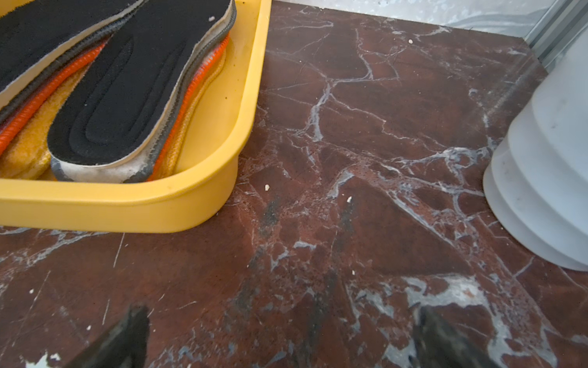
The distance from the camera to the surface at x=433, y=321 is 8.9 cm.
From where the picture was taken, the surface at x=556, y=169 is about 15.6 cm away.
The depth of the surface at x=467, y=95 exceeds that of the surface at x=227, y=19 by 5.7 cm.
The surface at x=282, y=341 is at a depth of 14.6 cm.
